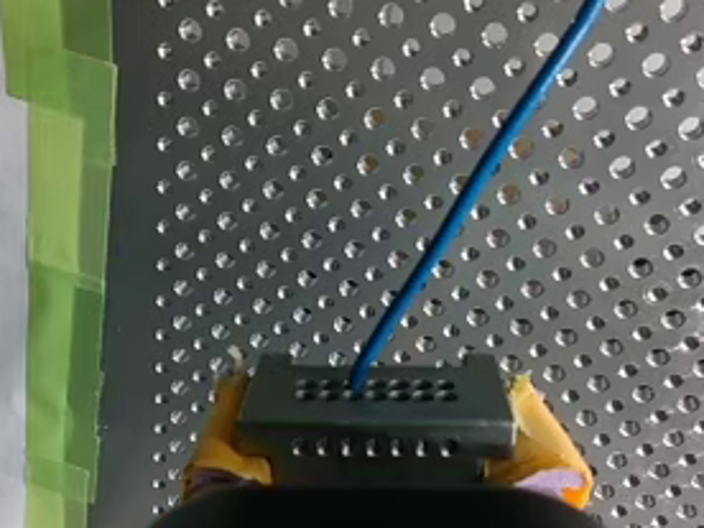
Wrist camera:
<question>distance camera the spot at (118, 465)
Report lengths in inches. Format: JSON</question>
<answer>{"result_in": 17}</answer>
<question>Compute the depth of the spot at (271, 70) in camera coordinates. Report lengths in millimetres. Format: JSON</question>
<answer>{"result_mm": 317}</answer>
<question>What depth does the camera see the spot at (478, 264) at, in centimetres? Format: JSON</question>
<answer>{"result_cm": 34}</answer>
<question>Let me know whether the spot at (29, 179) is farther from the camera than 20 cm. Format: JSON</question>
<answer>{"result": true}</answer>
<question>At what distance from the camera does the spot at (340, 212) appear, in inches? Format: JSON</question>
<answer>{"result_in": 13}</answer>
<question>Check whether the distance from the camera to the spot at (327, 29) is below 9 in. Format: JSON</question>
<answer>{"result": false}</answer>
